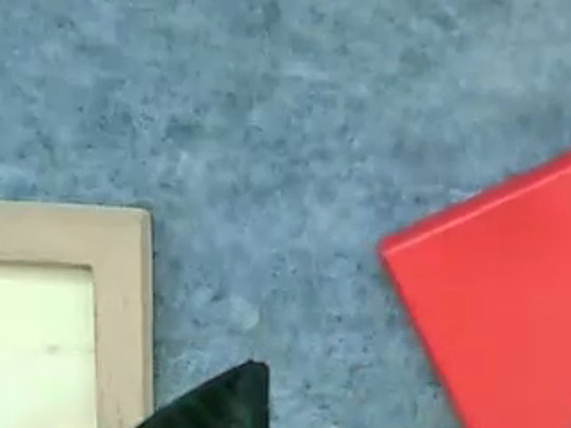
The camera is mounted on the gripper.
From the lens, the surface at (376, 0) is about 14.6 cm away.
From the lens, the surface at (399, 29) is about 14.7 cm away.
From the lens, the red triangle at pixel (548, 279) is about 14.7 cm away.
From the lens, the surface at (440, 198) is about 15.3 cm away.
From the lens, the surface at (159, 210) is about 15.9 cm away.
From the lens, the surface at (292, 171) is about 15.5 cm away.
